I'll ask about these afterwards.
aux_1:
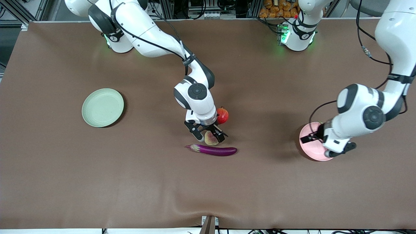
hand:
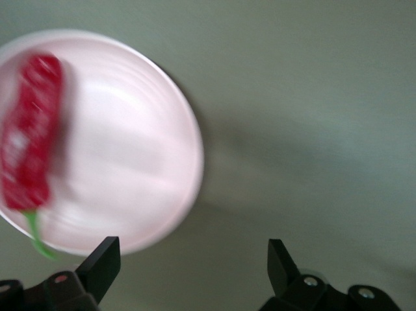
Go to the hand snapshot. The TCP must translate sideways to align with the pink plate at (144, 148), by 52mm to the left.
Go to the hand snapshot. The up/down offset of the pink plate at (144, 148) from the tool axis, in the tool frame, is 65mm up.
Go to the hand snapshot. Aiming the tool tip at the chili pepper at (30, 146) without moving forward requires 135mm to the left and 69mm up.
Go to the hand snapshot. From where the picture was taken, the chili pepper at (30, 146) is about 201mm away.
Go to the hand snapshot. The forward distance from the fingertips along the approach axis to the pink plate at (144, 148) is 80mm.
